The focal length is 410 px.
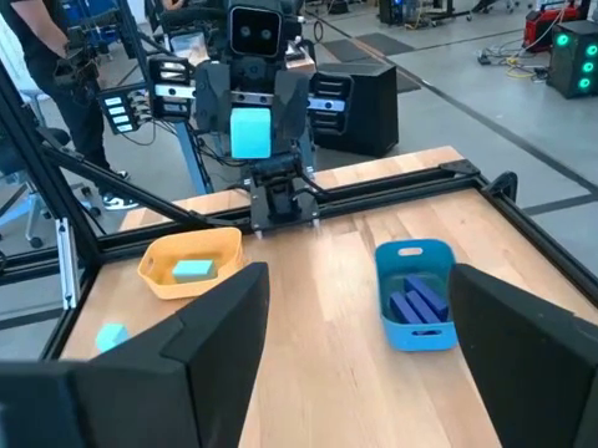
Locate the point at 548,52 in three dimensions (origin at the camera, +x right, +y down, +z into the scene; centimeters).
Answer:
(263.1, -180.3, 408.7)

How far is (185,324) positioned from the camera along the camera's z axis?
0.073 metres

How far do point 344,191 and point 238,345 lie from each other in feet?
2.347

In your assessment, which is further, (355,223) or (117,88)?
(117,88)

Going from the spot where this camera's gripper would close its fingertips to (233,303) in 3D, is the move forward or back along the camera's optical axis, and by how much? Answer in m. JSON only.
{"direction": "back", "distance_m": 0.026}

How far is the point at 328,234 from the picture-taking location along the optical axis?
2.334ft

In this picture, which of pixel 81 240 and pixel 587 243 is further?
pixel 587 243

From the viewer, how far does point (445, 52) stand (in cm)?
471.5

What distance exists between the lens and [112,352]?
0.064m

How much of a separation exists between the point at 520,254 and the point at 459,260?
9.0 cm

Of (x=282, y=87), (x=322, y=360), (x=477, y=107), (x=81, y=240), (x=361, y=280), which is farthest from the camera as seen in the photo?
(x=477, y=107)

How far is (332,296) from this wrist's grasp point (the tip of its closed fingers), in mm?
486

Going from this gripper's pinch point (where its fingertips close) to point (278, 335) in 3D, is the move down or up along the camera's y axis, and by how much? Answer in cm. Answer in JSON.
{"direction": "down", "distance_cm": 13.1}

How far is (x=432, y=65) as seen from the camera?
441.2cm

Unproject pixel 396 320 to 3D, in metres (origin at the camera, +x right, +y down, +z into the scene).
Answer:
(0.128, 0.125, 0.520)

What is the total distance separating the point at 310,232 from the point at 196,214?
0.686ft

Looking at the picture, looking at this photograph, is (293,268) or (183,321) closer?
(183,321)

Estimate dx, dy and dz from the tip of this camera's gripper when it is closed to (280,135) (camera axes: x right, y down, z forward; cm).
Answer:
(-3.0, -9.3, 23.1)

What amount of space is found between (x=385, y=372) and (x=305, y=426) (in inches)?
4.31

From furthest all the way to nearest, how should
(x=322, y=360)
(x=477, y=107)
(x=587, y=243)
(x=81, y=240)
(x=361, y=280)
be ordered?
1. (x=477, y=107)
2. (x=587, y=243)
3. (x=81, y=240)
4. (x=361, y=280)
5. (x=322, y=360)

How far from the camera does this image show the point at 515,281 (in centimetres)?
54.7

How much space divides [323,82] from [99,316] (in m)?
0.497

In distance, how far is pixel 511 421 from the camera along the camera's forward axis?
0.256 feet

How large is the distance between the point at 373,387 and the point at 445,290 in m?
0.175

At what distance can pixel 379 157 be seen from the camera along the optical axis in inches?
104.73

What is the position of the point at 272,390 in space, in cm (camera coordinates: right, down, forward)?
(-3.1, 19.5, 47.5)

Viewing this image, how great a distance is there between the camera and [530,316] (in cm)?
7.4
